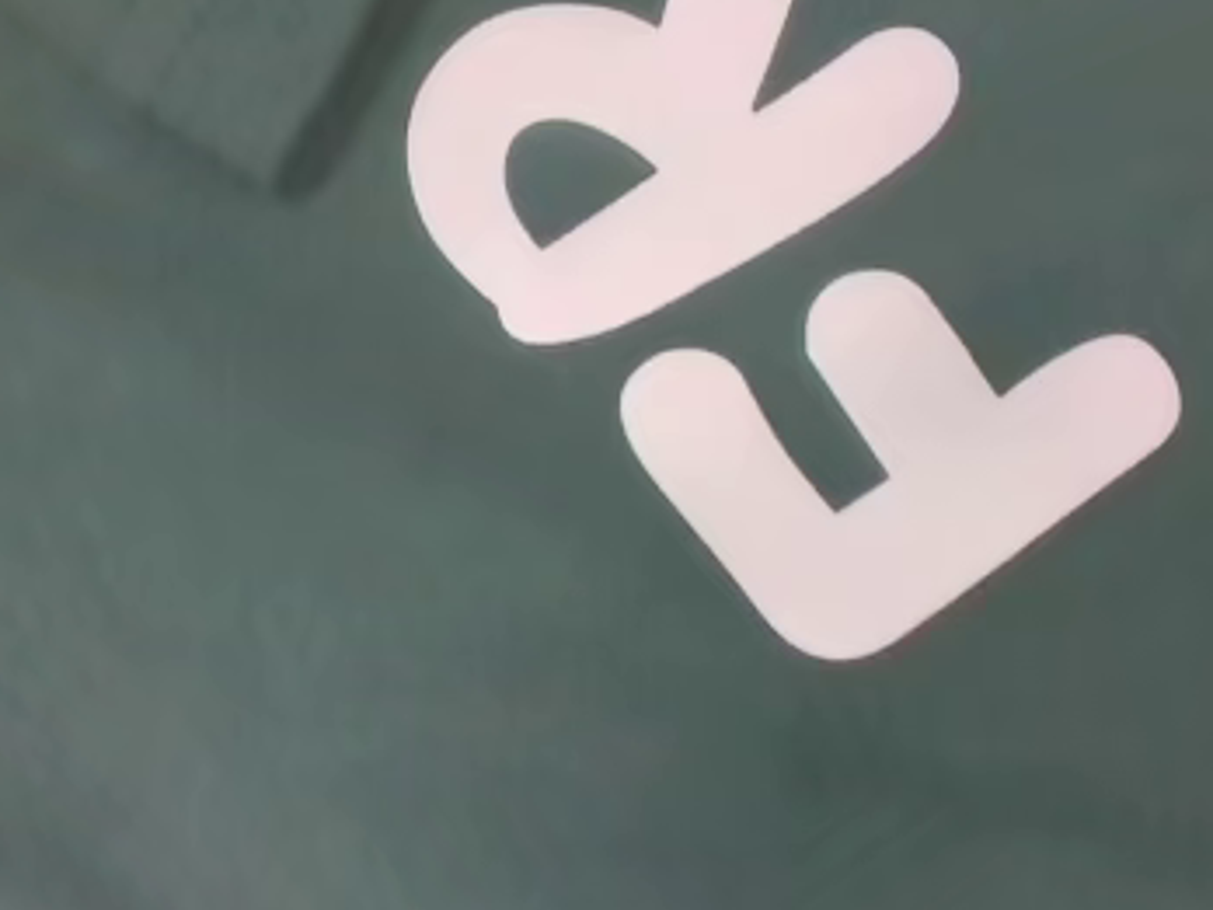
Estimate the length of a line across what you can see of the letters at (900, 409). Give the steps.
Actual span ≈ 3.2 cm
Edges: (816, 297), (1011, 557)
Apparent span = √((1011 - 816)² + (557 - 297)²) = 325 px
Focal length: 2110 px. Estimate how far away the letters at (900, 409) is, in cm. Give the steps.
Distance from the camera = focal length × actual span / apparent span = 2110 × 3.2 / 325 = 20.8 cm
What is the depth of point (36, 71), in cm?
20.8
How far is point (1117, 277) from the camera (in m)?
0.210
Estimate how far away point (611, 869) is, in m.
0.203
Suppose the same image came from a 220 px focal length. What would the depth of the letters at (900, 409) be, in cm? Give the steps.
Distance from the camera = focal length × actual span / apparent span = 220 × 3.2 / 325 = 2.2 cm
